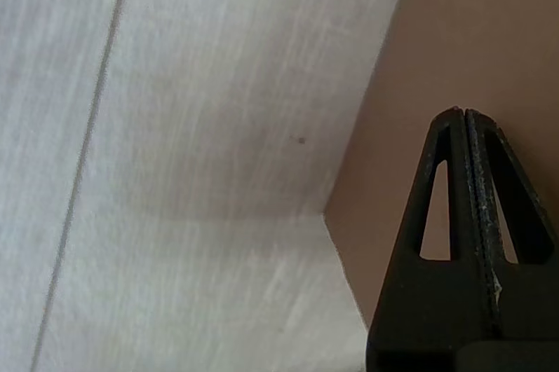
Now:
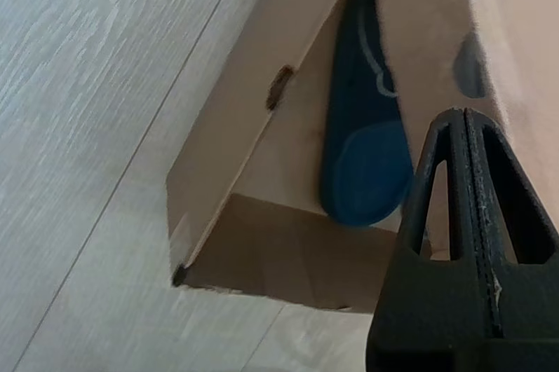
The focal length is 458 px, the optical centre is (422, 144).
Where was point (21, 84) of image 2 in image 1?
out of view
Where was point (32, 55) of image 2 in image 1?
out of view
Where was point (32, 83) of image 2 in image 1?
out of view
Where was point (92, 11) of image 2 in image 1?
out of view
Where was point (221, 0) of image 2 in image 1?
out of view
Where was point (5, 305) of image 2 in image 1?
out of view
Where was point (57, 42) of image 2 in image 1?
out of view
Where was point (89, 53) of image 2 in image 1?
out of view
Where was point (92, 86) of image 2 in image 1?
out of view
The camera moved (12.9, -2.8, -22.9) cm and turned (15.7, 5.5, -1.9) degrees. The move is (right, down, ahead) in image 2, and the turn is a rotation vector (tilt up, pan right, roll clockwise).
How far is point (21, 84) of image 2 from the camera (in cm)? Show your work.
Match in image 1: out of view, so can't triangulate
Estimated depth ≈ 33.4 cm
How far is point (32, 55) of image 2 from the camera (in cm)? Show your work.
Match in image 1: out of view, so can't triangulate
Estimated depth ≈ 33.0 cm
